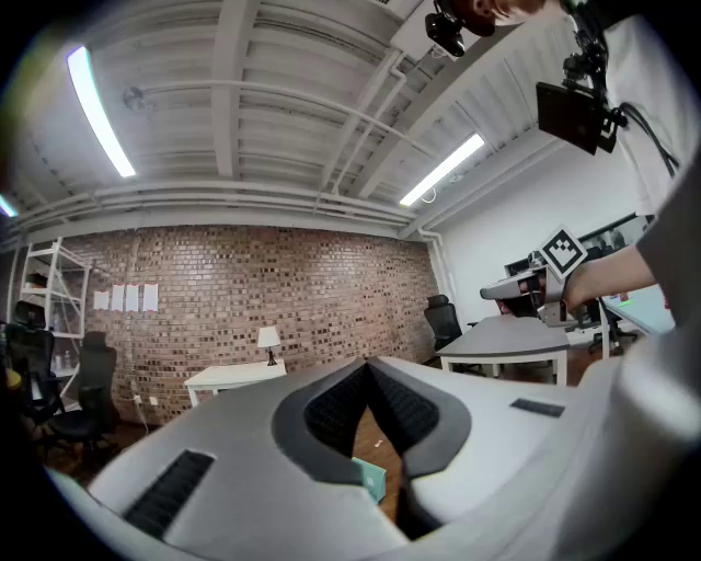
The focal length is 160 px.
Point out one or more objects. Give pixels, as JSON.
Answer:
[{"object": "dustpan", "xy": [368, 479]}]

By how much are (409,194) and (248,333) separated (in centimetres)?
235.0

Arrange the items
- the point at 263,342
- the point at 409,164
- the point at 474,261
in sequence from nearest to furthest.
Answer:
the point at 263,342
the point at 409,164
the point at 474,261

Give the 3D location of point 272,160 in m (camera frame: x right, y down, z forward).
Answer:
(-0.987, -1.335, 1.525)

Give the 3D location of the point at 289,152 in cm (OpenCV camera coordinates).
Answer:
(-76.2, -137.5, 148.9)

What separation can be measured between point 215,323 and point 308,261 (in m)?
1.267

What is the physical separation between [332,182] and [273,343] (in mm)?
2001

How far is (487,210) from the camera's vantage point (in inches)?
85.46

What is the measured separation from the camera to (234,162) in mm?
1231

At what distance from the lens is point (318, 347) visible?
1.787 metres

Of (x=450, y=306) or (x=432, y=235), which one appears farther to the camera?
(x=432, y=235)

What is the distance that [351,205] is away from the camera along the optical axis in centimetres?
213.7

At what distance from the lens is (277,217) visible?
6.366 ft

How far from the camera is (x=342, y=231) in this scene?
7.826 ft

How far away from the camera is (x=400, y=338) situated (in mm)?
2357

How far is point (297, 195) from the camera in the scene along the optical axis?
1978 millimetres

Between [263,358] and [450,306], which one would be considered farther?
[450,306]

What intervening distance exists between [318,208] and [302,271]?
2.795ft
